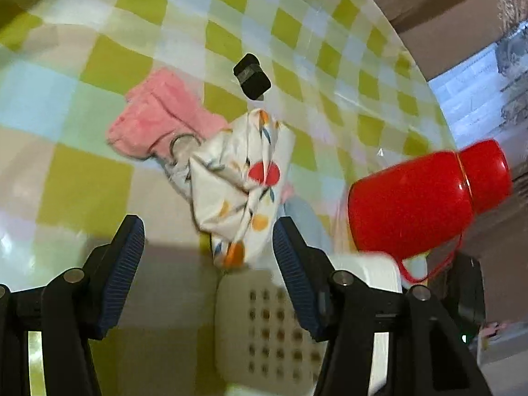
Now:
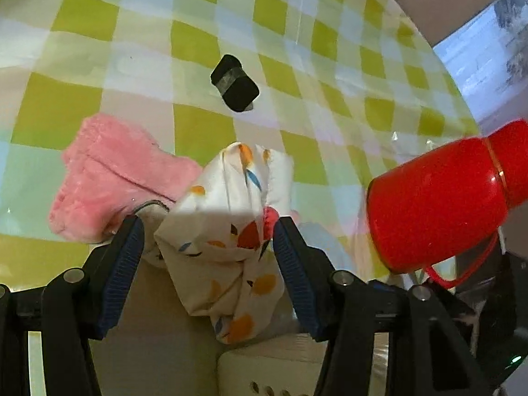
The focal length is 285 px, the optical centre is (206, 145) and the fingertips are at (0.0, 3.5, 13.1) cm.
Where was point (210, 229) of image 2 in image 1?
[234, 156]
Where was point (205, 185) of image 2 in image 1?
[234, 128]
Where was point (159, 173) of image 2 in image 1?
[199, 117]
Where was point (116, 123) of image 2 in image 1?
[176, 76]
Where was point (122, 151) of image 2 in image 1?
[177, 96]
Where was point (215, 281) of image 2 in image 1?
[226, 201]
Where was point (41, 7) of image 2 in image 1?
out of view
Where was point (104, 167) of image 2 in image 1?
[160, 104]
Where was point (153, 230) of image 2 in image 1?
[189, 151]
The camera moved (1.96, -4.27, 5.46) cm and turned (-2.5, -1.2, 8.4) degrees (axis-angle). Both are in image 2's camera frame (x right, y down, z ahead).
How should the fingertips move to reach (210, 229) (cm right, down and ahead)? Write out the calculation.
Match in image 1: (234, 156)
Lens distortion: small
Corrected for the turn = (234, 156) rotated by (2.5, 1.2, -8.4) degrees = (240, 139)
Parallax in y = 139 - 229 = -90 px
Pixels from centre = 139 - 145 = -6 px
Depth = (focal length * move down - pixels from centre * move ahead) / parallax = (285 * (-4.27) - (-6) * 5.46) / (-90) = (-1216.95 - (-32.76)) / (-90) = -1184.19 / (-90) = 13.2 cm
Right of the camera = (x - centre x) * depth / focal length = (210 - 206) * 13.2 / 285 = 0.2 cm
Down from the camera = (y - centre y) * depth / focal length = (229 - 145) * 13.2 / 285 = 3.9 cm
From the fingertips = (right, down, depth) - fingertips = (0.2, 3.9, 13.2) - (0.0, 3.5, 13.1) = (0.2, 0.4, 0.1) cm
If I closed now, would that point be between the fingertips? yes
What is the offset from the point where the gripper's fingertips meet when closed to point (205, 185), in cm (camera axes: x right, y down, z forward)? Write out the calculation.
Match in image 1: (234, 128)
Lens distortion: small
Corrected for the turn = (234, 128) rotated by (2.5, 1.2, -8.4) degrees = (236, 111)
Parallax in y = 111 - 185 = -74 px
Pixels from centre = 111 - 145 = -34 px
Depth = (focal length * move down - pixels from centre * move ahead) / parallax = (285 * (-4.27) - (-34) * 5.46) / (-74) = (-1216.95 - (-185.64)) / (-74) = -1031.31 / (-74) = 13.9 cm
Right of the camera = (x - centre x) * depth / focal length = (205 - 206) * 13.9 / 285 = 0.0 cm
Down from the camera = (y - centre y) * depth / focal length = (185 - 145) * 13.9 / 285 = 2.0 cm
From the fingertips = (right, down, depth) - fingertips = (0.0, 2.0, 13.9) - (0.0, 3.5, 13.1) = (0.0, -1.5, 0.8) cm
If I closed now, would that point be between the fingertips? maybe
